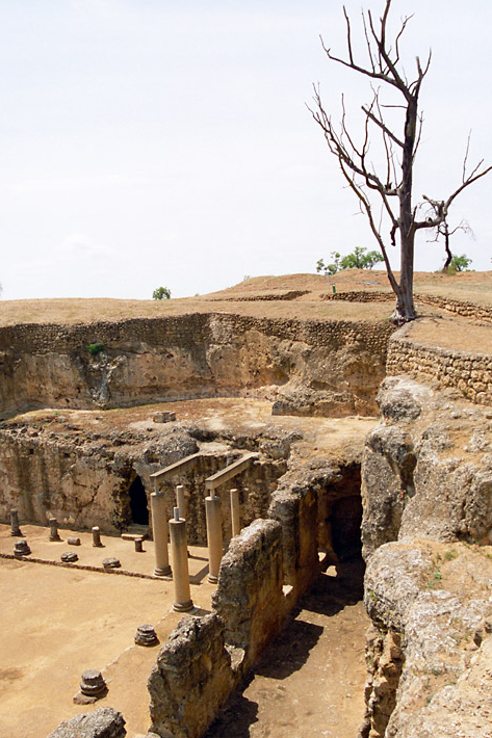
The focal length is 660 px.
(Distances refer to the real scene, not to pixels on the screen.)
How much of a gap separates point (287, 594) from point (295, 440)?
16.8 ft

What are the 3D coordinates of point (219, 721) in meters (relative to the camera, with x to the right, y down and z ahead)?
(-0.40, 5.39, 9.80)

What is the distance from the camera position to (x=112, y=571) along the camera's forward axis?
16.7 meters

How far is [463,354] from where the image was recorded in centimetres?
1214

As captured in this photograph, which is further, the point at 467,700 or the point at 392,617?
the point at 392,617

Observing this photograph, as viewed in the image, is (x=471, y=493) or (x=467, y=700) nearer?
(x=467, y=700)

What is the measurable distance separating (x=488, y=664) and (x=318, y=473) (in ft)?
30.8

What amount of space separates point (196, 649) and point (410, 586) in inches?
135

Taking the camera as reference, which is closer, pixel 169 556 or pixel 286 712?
pixel 286 712

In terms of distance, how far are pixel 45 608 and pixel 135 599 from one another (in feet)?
6.87

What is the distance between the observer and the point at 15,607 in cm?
1498

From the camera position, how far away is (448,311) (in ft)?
71.7

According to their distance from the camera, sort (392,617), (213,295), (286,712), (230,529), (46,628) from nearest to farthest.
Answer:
1. (392,617)
2. (286,712)
3. (46,628)
4. (230,529)
5. (213,295)

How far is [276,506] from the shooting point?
45.5 feet

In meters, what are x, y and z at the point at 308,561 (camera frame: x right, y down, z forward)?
(1.36, 4.21, 14.21)

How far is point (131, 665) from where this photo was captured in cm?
1175

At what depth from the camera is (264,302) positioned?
82.7 feet

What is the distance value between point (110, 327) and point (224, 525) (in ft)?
32.1

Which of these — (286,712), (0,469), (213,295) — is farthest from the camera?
(213,295)

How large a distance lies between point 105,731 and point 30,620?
7.75 m

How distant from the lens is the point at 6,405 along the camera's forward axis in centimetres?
2346

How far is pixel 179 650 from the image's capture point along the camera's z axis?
9.00m

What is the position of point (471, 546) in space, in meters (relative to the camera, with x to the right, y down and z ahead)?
(2.93, 2.31, 8.56)
